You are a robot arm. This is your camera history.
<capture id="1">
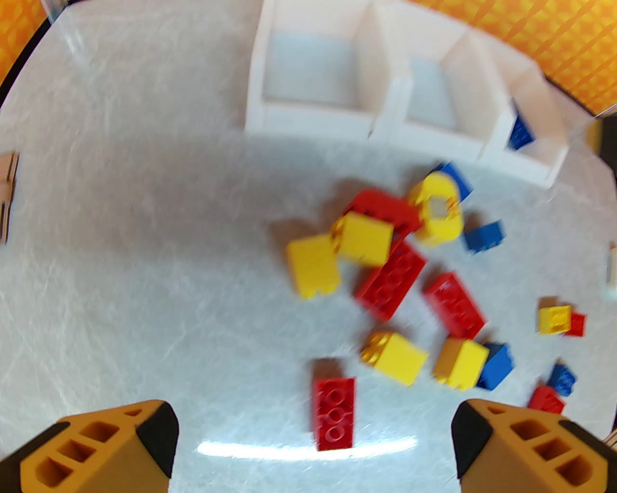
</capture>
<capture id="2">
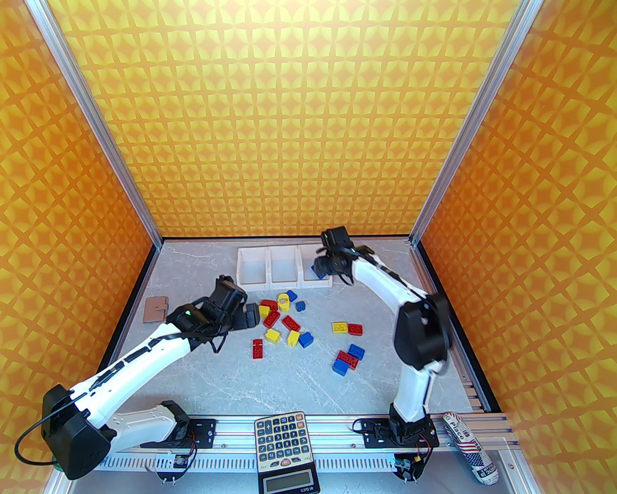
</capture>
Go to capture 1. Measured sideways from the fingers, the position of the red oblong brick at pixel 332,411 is 29mm to the right.
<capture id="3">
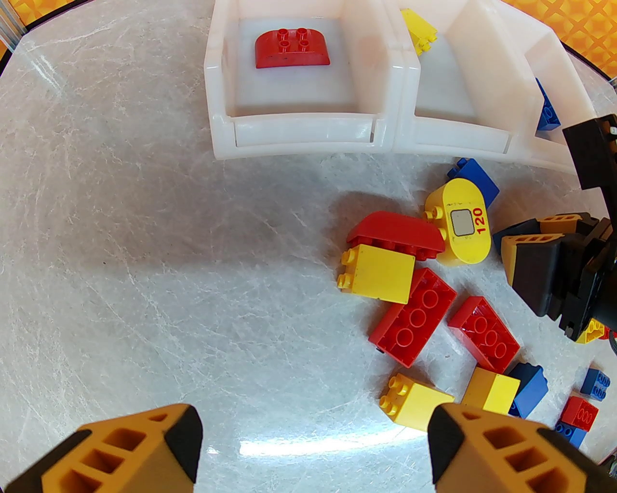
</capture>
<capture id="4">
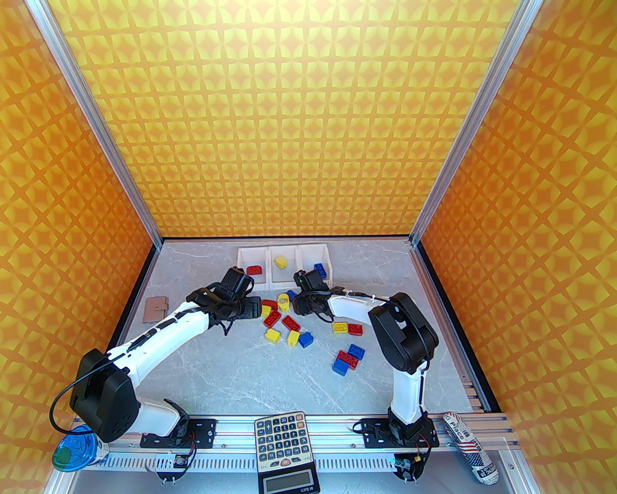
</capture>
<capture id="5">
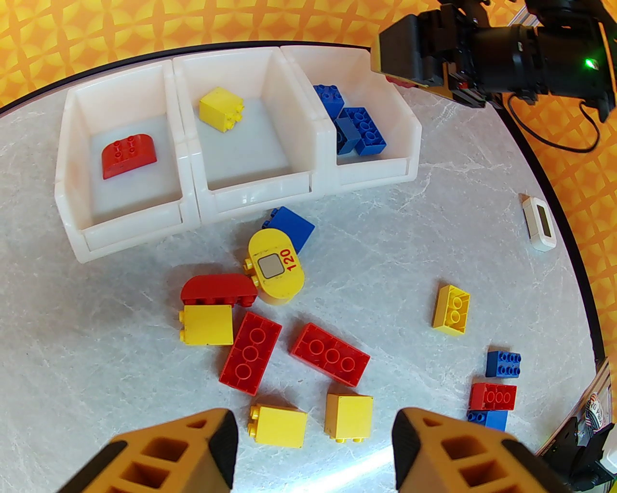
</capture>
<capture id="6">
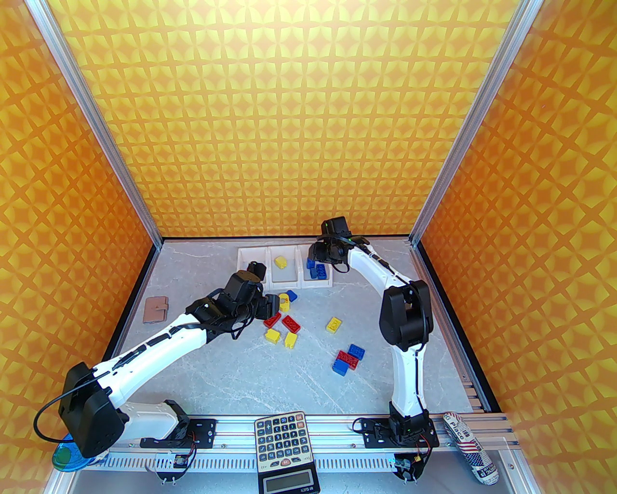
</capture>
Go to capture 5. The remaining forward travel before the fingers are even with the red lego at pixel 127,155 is 244mm.
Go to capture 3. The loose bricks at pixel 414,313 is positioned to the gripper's right.
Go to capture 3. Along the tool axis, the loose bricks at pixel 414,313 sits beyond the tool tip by 108mm.
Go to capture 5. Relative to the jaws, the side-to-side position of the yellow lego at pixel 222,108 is 73mm to the left.
